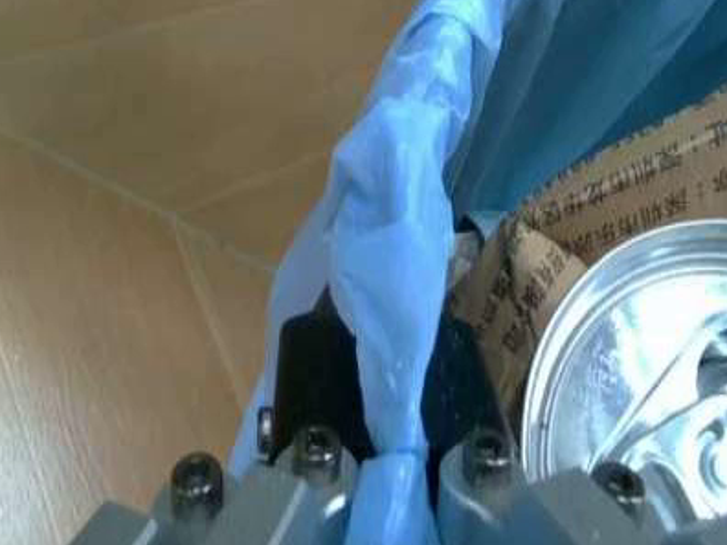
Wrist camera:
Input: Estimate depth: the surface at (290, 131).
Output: 539 mm
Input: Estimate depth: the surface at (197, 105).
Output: 511 mm
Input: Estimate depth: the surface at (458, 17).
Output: 126 mm
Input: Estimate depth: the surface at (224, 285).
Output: 467 mm
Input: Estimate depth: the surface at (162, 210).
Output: 469 mm
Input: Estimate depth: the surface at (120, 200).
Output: 457 mm
